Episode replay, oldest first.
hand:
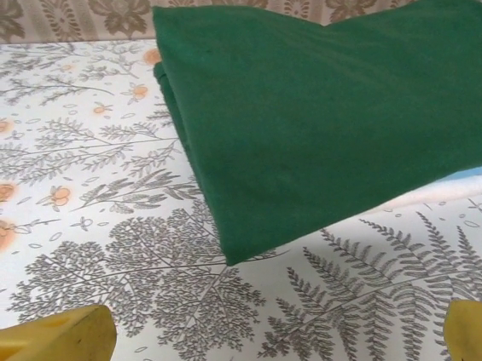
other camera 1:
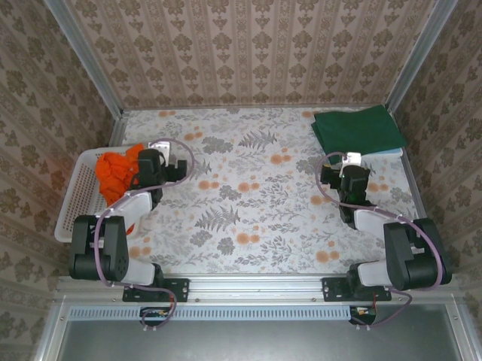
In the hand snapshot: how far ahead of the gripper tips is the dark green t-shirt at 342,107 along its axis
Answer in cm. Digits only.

15.5

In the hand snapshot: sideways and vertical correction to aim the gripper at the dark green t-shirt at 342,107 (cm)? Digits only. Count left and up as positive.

-4.5, +2.9

